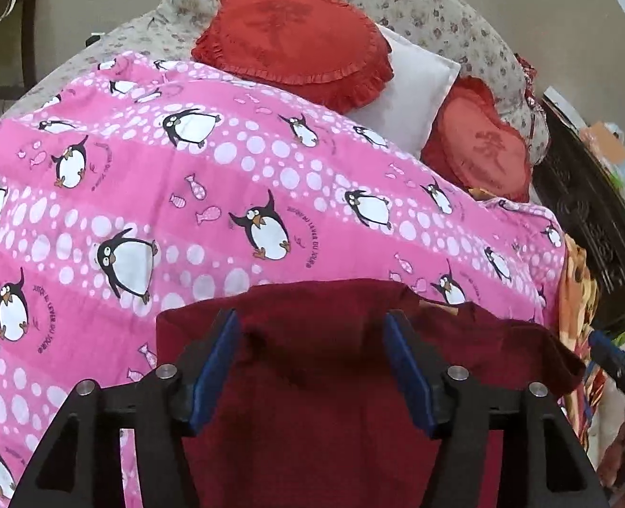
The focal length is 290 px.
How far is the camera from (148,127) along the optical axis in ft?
0.71

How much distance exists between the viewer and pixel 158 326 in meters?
0.17

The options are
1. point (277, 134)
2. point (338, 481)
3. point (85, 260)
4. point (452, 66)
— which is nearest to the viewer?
point (338, 481)

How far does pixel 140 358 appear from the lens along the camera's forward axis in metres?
0.17

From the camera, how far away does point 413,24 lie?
0.56m

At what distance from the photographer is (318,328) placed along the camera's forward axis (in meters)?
0.18

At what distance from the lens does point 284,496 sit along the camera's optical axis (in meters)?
0.12

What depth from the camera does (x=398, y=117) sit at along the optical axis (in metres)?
0.59

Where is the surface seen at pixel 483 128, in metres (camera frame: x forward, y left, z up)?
(0.670, -0.486, 0.352)

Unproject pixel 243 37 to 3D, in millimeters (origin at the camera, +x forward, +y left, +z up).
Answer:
(449, 136, 426)

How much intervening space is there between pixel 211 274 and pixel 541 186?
132.7cm

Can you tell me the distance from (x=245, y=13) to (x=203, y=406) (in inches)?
26.04

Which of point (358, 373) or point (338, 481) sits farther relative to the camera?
point (358, 373)

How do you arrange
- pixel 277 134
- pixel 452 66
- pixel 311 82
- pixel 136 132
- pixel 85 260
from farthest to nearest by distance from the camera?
1. pixel 452 66
2. pixel 311 82
3. pixel 277 134
4. pixel 136 132
5. pixel 85 260

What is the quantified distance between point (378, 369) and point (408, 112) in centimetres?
60.0

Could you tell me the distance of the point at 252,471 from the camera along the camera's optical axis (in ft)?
0.42

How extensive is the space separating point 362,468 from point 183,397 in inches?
5.19

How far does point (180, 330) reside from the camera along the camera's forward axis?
6.69 inches

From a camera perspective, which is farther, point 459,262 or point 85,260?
point 459,262

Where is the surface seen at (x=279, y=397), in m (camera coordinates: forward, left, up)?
(0.160, 0.019, -0.086)

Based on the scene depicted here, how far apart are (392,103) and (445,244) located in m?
0.42

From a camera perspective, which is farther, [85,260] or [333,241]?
[333,241]

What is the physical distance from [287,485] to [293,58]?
59.5 centimetres
